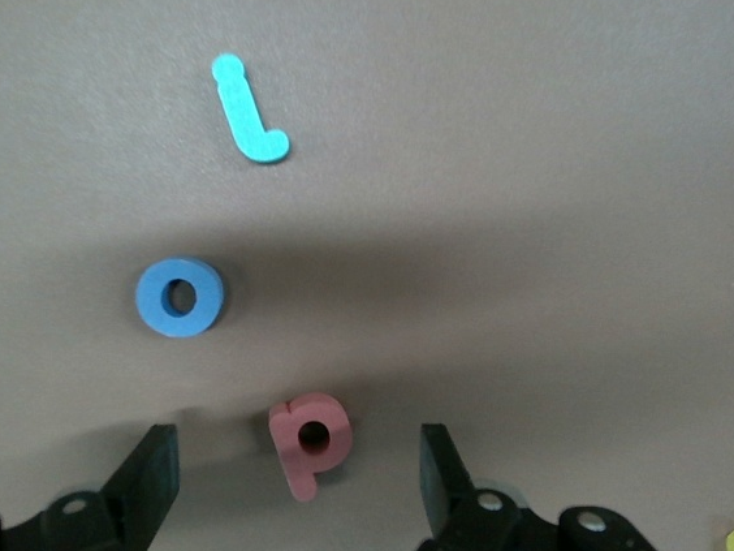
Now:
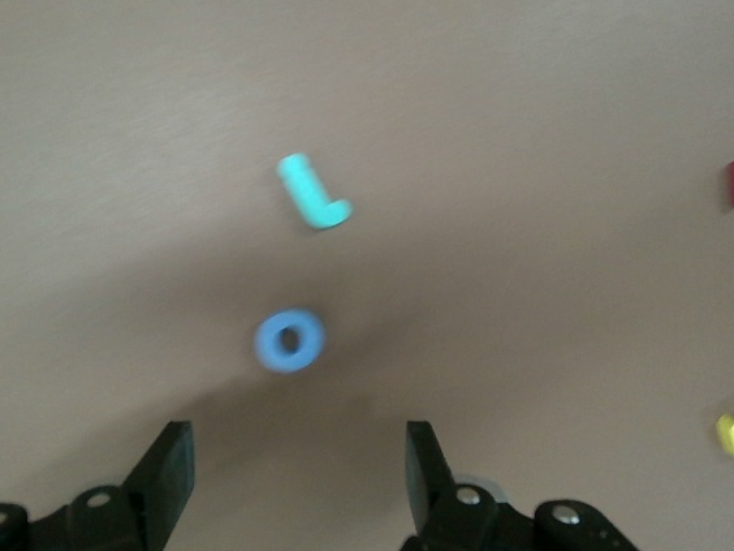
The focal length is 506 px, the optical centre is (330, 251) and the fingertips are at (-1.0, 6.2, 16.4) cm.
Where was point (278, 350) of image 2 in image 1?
[166, 307]
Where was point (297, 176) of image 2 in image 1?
[227, 84]
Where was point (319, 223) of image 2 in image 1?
[251, 154]
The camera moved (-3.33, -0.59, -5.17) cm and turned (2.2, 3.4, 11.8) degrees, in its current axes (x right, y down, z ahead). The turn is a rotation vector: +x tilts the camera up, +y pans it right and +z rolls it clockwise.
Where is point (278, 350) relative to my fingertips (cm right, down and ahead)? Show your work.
Same point in image 1: (166, 307)
Lens distortion: small
Corrected for the turn = (166, 307) rotated by (-2.2, -3.4, -11.8) degrees = (149, 364)
Parallax in x = 149 - 278 = -129 px
Pixels from centre = 149 - 330 = -181 px
Depth = (focal length * move right - pixels from centre * move ahead) / parallax = (506 * (-3.33) - (-181) * (-5.17)) / (-129) = (-1684.98 - 935.77) / (-129) = -2620.75 / (-129) = 20.3 cm
Right of the camera = (x - centre x) * depth / focal length = (278 - 330) * 20.3 / 506 = -2.1 cm
Down from the camera = (y - centre y) * depth / focal length = (350 - 251) * 20.3 / 506 = 4.0 cm
From the fingertips = (right, down, depth) - fingertips = (-2.1, 4.0, 20.3) - (-1.0, 6.2, 16.4) = (-1.1, -2.2, 3.9) cm
Would closing now pinch that exact spot? no
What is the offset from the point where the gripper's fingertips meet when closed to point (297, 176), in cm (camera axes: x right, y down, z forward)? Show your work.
Same point in image 1: (227, 84)
Lens distortion: small
Corrected for the turn = (227, 84) rotated by (-2.2, -3.4, -11.8) degrees = (166, 130)
Parallax in x = 166 - 297 = -131 px
Pixels from centre = 166 - 330 = -164 px
Depth = (focal length * move right - pixels from centre * move ahead) / parallax = (506 * (-3.33) - (-164) * (-5.17)) / (-131) = (-1684.98 - 847.88) / (-131) = -2532.86 / (-131) = 19.3 cm
Right of the camera = (x - centre x) * depth / focal length = (297 - 330) * 19.3 / 506 = -1.3 cm
Down from the camera = (y - centre y) * depth / focal length = (176 - 251) * 19.3 / 506 = -2.9 cm
From the fingertips = (right, down, depth) - fingertips = (-1.3, -2.9, 19.3) - (-1.0, 6.2, 16.4) = (-0.3, -9.1, 2.9) cm
Would closing now pinch that exact spot? no
